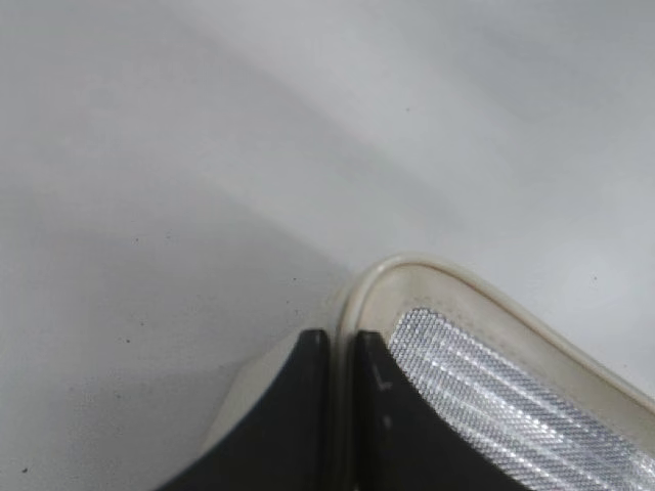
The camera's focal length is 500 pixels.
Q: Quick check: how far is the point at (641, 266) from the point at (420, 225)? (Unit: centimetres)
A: Around 16.4 cm.
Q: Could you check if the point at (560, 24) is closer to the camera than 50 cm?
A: Yes.
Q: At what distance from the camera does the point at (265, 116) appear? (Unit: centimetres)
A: Around 28.7 cm.
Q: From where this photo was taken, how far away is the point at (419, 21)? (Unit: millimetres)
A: Around 345 mm.
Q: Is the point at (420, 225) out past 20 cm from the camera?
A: Yes.
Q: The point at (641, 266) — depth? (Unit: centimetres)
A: Around 34.1 cm.
